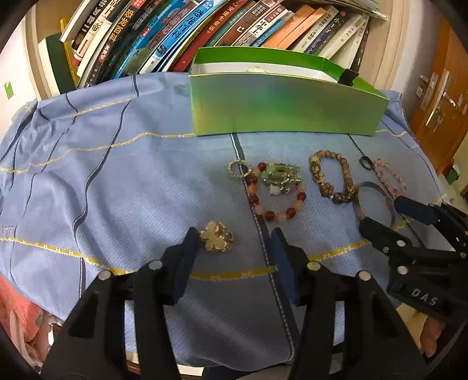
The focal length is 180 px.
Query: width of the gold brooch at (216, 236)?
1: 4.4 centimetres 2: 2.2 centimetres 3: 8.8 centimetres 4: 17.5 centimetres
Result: 2
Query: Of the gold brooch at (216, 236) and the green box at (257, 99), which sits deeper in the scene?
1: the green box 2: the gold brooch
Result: 1
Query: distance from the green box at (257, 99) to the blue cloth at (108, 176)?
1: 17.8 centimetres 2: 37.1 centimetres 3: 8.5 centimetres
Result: 1
